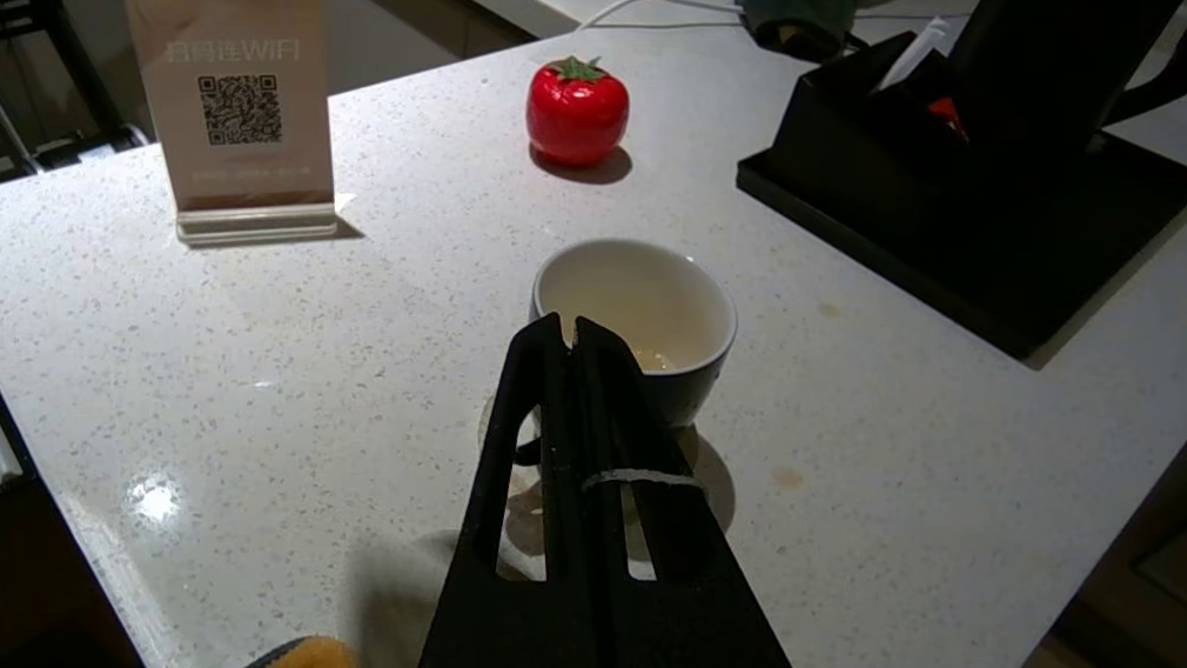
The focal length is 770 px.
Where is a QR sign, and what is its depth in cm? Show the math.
Position in the image: (242, 101)
Edges: (203, 111), (280, 108)
Span in the image = sqrt((280 - 203)^2 + (111 - 108)^2) = 77 px
Real span: about 4.4 cm
Depth = focal length * real span / span in the image = 770 * 4.4 / 77 = 44.0 cm
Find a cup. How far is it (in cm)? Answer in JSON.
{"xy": [618, 281], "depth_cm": 38.0}
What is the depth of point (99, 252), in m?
0.473
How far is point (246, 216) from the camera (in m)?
0.501
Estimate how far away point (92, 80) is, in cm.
121.4
